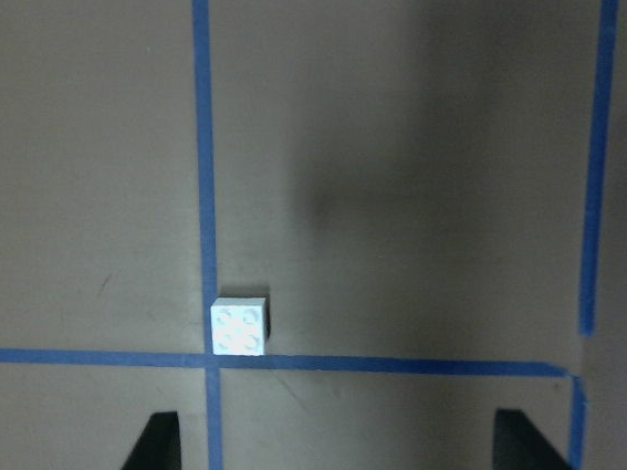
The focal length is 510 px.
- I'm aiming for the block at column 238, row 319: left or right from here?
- left
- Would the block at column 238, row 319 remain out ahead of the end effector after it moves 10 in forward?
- no
